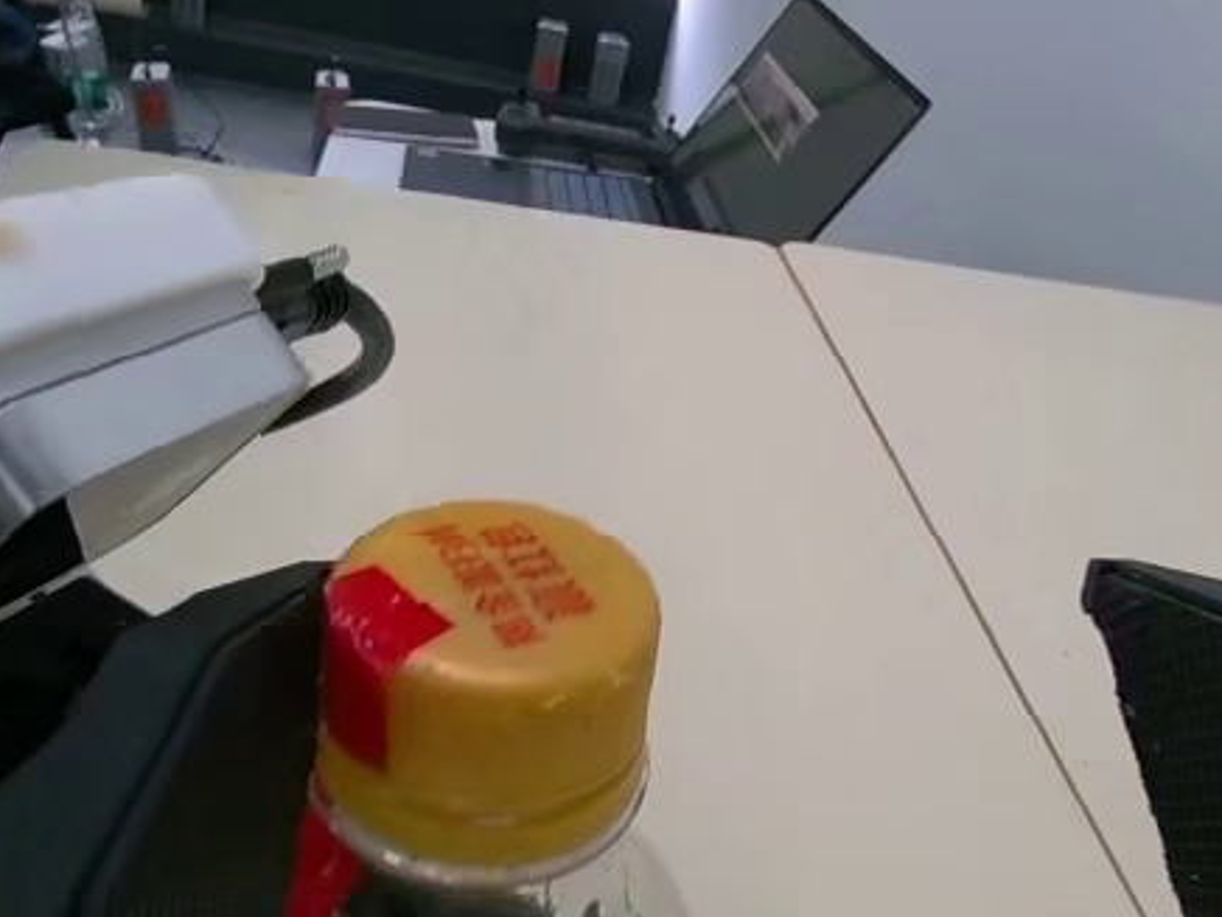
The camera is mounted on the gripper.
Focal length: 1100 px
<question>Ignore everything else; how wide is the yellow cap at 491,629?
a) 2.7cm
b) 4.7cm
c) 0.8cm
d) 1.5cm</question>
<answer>a</answer>
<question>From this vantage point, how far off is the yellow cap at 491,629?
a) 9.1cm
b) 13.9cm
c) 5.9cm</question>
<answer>a</answer>
